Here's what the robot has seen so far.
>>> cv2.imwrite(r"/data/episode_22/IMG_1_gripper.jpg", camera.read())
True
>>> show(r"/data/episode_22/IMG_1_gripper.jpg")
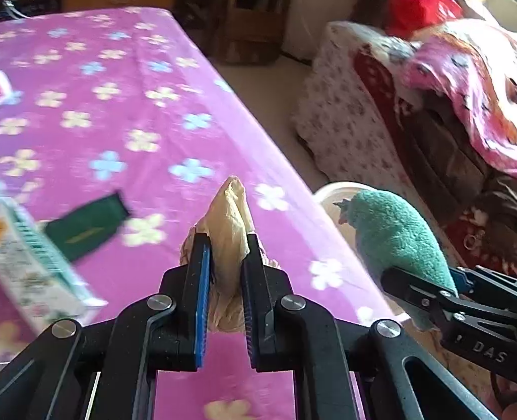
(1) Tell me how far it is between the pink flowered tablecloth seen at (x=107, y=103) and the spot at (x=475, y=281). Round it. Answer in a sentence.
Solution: The pink flowered tablecloth seen at (x=107, y=103) and the spot at (x=475, y=281) sit about 46 cm from each other.
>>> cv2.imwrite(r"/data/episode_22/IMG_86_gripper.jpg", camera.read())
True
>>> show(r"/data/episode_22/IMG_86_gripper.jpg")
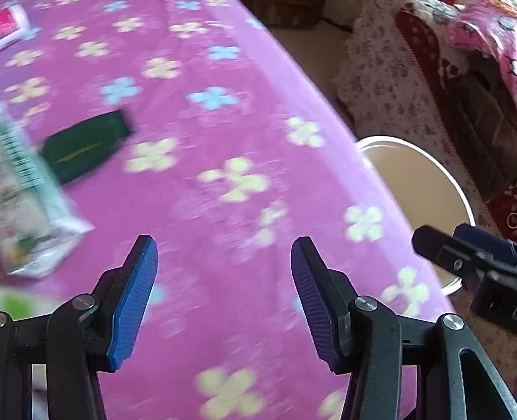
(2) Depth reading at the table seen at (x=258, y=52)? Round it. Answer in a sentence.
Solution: Along the camera's viewing axis, the table seen at (x=258, y=52) is 36 cm out.
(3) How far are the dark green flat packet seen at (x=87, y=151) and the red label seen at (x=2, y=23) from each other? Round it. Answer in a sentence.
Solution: Going straight from the dark green flat packet seen at (x=87, y=151) to the red label seen at (x=2, y=23) covers 26 cm.
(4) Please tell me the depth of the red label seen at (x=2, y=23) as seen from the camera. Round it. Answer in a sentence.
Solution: The camera is separated from the red label seen at (x=2, y=23) by 23 cm.
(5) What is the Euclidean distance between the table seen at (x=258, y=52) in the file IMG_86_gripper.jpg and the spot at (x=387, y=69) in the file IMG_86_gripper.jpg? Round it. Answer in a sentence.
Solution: A straight line from the table seen at (x=258, y=52) in the file IMG_86_gripper.jpg to the spot at (x=387, y=69) in the file IMG_86_gripper.jpg would be 62 cm long.
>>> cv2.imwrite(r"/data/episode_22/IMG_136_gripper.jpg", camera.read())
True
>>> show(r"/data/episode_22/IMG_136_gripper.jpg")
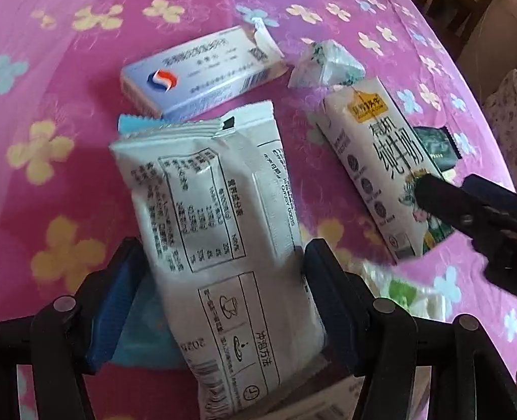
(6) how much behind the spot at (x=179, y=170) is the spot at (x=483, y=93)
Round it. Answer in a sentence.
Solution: From the viewpoint, the spot at (x=483, y=93) is farther than the spot at (x=179, y=170) by approximately 120 cm.
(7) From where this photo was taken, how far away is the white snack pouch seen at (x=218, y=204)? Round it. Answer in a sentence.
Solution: Seen from the camera, the white snack pouch seen at (x=218, y=204) lies at a depth of 11 cm.
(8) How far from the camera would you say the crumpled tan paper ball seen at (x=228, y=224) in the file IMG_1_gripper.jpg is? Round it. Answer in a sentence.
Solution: The picture puts the crumpled tan paper ball seen at (x=228, y=224) in the file IMG_1_gripper.jpg at a depth of 12 cm.
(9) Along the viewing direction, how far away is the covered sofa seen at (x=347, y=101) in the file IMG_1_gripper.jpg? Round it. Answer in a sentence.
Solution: The camera depth at the covered sofa seen at (x=347, y=101) in the file IMG_1_gripper.jpg is 90 cm.
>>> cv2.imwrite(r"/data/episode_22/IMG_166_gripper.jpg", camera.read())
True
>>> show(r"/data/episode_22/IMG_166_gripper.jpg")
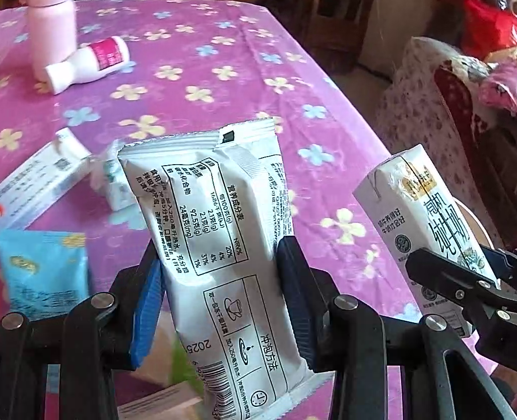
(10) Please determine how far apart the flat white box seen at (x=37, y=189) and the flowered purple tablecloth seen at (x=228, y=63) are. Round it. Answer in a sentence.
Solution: As the crow flies, the flat white box seen at (x=37, y=189) to the flowered purple tablecloth seen at (x=228, y=63) is 35 cm.
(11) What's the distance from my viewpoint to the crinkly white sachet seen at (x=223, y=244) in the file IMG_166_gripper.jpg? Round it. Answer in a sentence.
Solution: The distance from the camera to the crinkly white sachet seen at (x=223, y=244) in the file IMG_166_gripper.jpg is 11 cm.
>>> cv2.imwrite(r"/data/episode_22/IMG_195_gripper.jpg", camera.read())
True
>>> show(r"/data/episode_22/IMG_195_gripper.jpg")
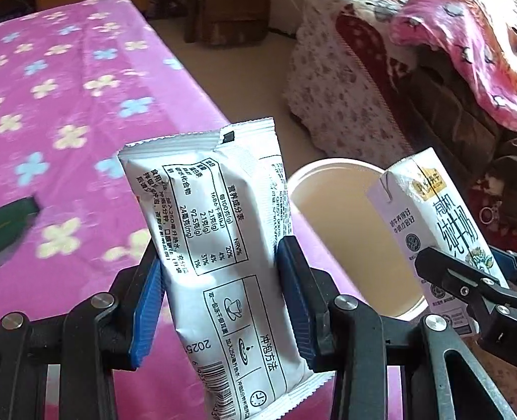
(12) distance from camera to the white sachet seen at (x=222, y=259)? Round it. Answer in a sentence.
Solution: The white sachet seen at (x=222, y=259) has a depth from the camera of 11 cm.
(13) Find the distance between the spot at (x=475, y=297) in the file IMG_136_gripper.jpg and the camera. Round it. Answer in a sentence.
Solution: The distance between the camera and the spot at (x=475, y=297) in the file IMG_136_gripper.jpg comes out to 22 cm.
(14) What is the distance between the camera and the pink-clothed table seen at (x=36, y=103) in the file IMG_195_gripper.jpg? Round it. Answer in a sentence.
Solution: The camera is separated from the pink-clothed table seen at (x=36, y=103) in the file IMG_195_gripper.jpg by 30 cm.
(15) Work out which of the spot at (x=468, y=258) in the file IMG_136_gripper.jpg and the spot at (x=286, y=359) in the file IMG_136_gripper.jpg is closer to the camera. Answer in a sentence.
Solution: Weighing the spot at (x=468, y=258) in the file IMG_136_gripper.jpg against the spot at (x=286, y=359) in the file IMG_136_gripper.jpg for camera distance, the nearer is the spot at (x=286, y=359) in the file IMG_136_gripper.jpg.
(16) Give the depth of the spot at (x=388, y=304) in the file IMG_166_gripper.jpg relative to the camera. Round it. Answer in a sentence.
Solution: Relative to the camera, the spot at (x=388, y=304) in the file IMG_166_gripper.jpg sits at a depth of 27 cm.
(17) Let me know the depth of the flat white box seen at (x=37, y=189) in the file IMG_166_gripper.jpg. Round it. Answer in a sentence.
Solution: The camera sees the flat white box seen at (x=37, y=189) in the file IMG_166_gripper.jpg at a depth of 22 cm.
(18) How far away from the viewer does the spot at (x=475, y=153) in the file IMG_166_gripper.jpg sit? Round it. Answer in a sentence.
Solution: The z-distance from the camera to the spot at (x=475, y=153) in the file IMG_166_gripper.jpg is 68 cm.
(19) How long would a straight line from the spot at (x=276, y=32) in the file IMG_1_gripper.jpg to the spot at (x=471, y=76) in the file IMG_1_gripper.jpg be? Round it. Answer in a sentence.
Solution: The estimated distance from the spot at (x=471, y=76) in the file IMG_1_gripper.jpg to the spot at (x=276, y=32) in the file IMG_1_gripper.jpg is 110 cm.
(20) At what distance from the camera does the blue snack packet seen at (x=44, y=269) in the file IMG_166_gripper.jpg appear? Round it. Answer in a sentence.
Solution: The camera sees the blue snack packet seen at (x=44, y=269) in the file IMG_166_gripper.jpg at a depth of 18 cm.
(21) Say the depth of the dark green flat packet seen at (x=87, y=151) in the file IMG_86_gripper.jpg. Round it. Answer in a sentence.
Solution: In camera coordinates, the dark green flat packet seen at (x=87, y=151) in the file IMG_86_gripper.jpg has a depth of 20 cm.
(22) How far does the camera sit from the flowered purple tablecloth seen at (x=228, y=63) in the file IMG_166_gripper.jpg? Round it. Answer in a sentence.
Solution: Measured from the camera, the flowered purple tablecloth seen at (x=228, y=63) in the file IMG_166_gripper.jpg is 45 cm away.
